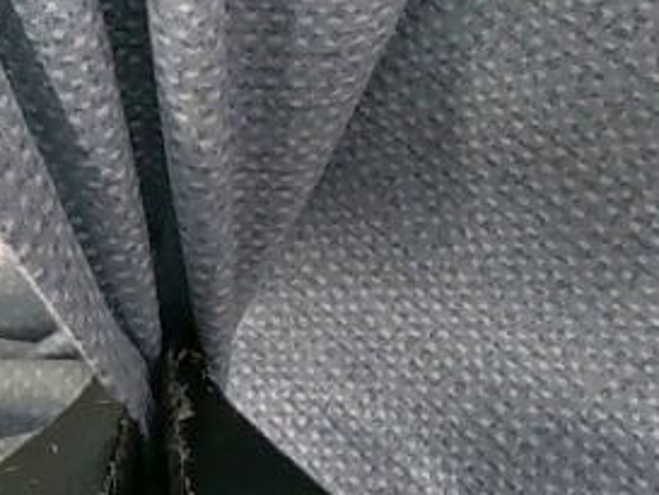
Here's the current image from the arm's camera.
- Please estimate how far the spot at x=549, y=443 lies from the spot at x=167, y=146. Answer in cm. Format: JSON
- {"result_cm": 7.1}
- What depth would a depth sensor at the camera report for the spot at x=549, y=443 in cm? Format: JSON
- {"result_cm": 14.1}
- What's the depth to the spot at x=189, y=488 in cm? Format: JSON
- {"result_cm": 8.6}
- Measure the straight-line distance from the spot at x=409, y=204 to the spot at x=317, y=220. Answer in cm. Format: JSON
- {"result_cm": 1.4}
- How far is the spot at x=493, y=196 from the spot at x=189, y=488 in cm? Format: JSON
- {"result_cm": 6.7}
- Give me the depth of the spot at x=409, y=204. Answer in cm. Format: JSON
- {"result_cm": 13.9}
- What depth does the camera see the spot at x=317, y=220 at in cm? Format: JSON
- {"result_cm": 14.3}
- For my depth test, please say which of the spot at x=167, y=146 and the spot at x=493, y=196 is the farther object. Format: JSON
- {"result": "spot at x=493, y=196"}
